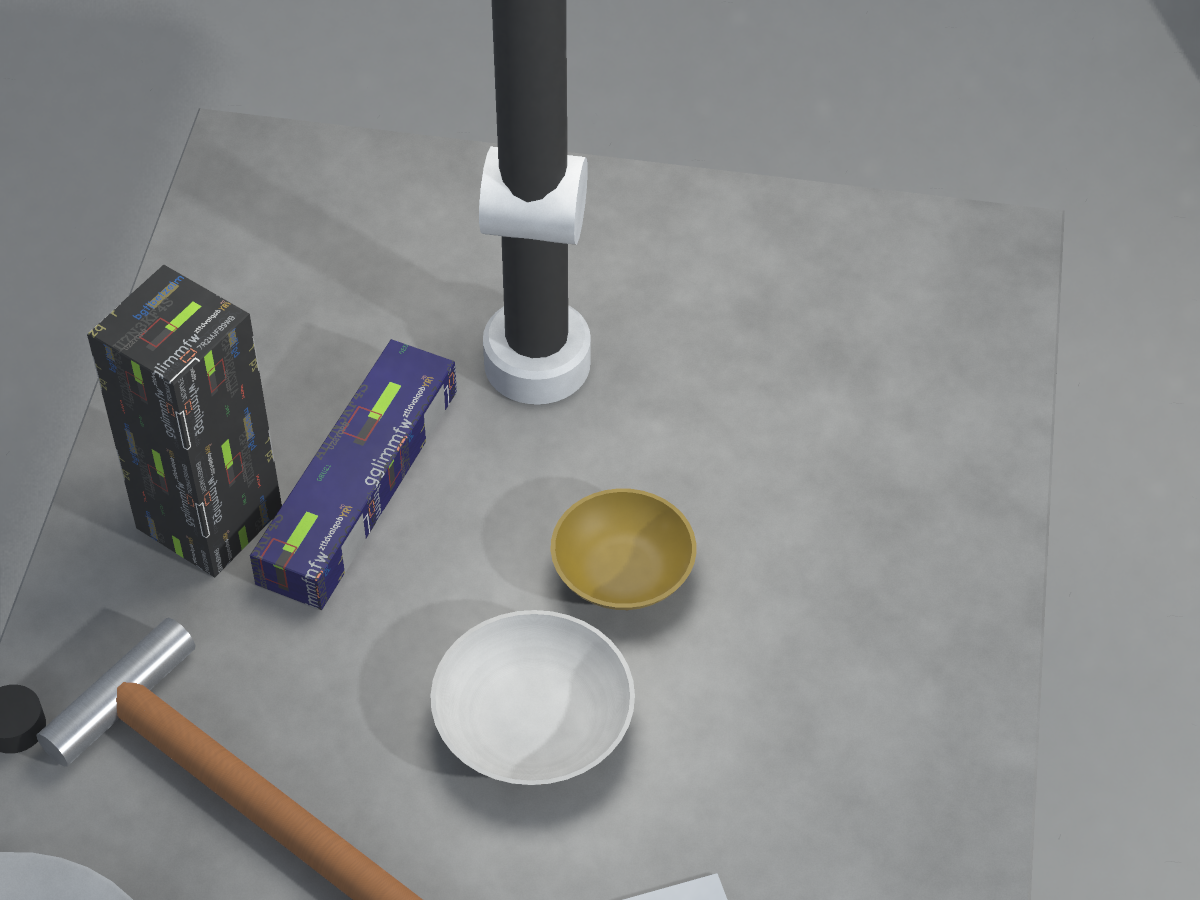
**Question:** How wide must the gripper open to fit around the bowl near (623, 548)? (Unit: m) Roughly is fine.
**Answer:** It measures about 0.1 m.

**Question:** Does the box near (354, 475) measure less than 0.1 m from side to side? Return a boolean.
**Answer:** true

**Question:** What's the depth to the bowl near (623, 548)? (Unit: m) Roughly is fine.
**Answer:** 1.5 m or so.

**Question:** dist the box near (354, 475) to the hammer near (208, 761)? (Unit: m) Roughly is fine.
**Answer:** My estimate is 0.2 m.

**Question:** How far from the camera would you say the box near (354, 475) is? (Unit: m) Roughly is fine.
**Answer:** Its depth is about 1.5 m.

